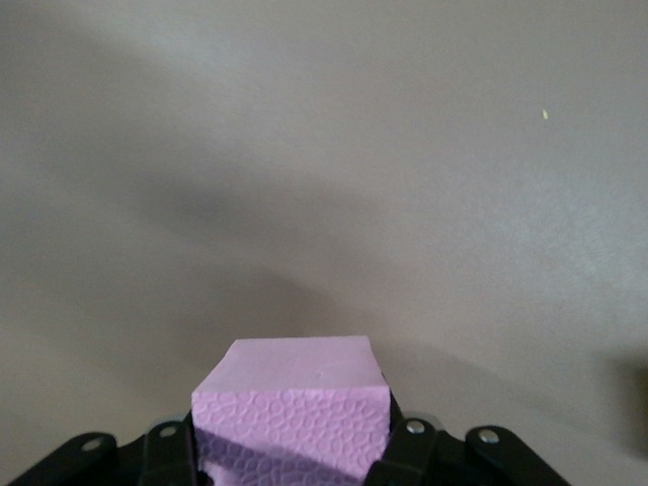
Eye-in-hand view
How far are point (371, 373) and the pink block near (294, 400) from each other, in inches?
1 in
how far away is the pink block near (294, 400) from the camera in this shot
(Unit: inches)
4 in
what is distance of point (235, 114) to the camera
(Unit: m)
0.24 m
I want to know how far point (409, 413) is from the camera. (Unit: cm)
24 cm
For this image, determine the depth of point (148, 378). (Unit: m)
0.27 m
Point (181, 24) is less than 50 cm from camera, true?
yes
